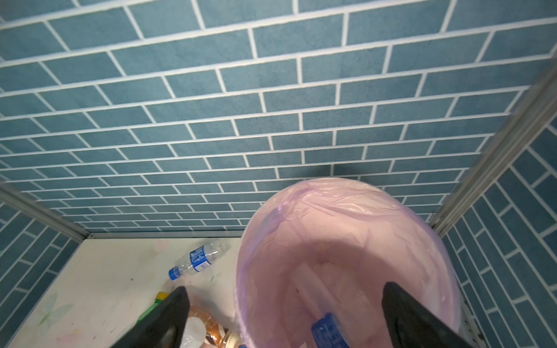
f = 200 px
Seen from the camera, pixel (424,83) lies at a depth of 30.6 centimetres.
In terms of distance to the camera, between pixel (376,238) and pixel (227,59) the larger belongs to pixel (376,238).
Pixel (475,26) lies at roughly 25.5 centimetres from the camera.
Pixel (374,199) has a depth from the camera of 31.5 centimetres.
